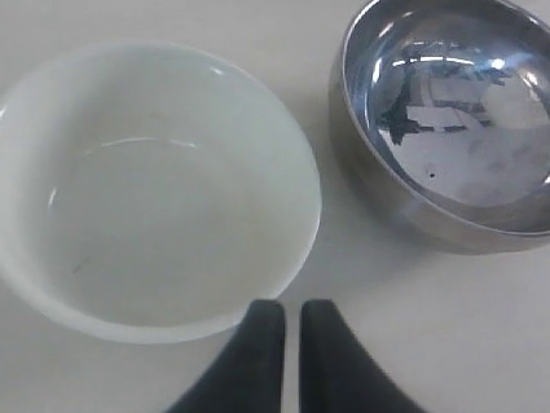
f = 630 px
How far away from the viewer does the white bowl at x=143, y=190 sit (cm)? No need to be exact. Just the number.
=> 29
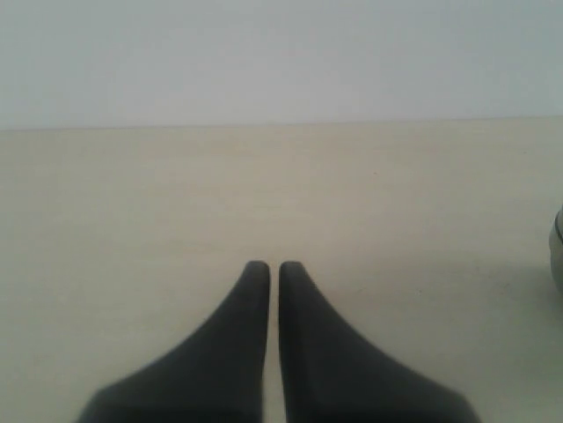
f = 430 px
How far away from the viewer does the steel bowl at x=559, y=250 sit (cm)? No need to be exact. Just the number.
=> 33
